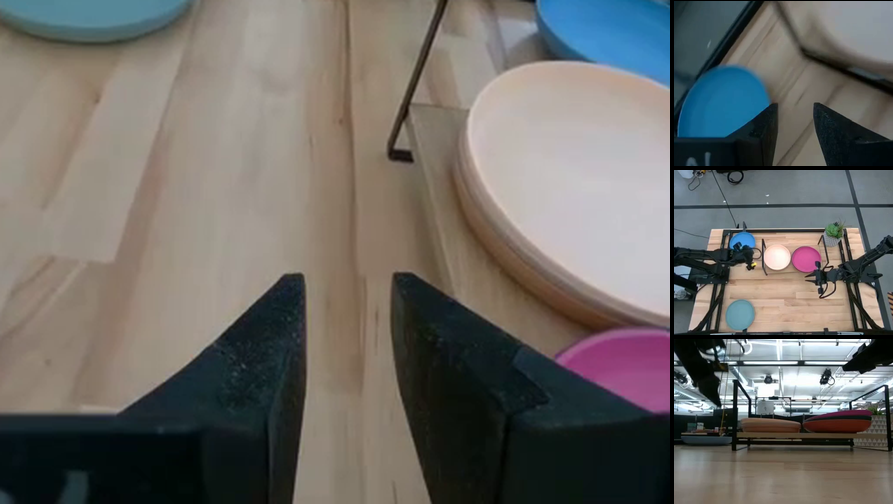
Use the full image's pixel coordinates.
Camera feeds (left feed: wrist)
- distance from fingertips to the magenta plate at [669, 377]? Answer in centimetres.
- Distance is 21 centimetres.
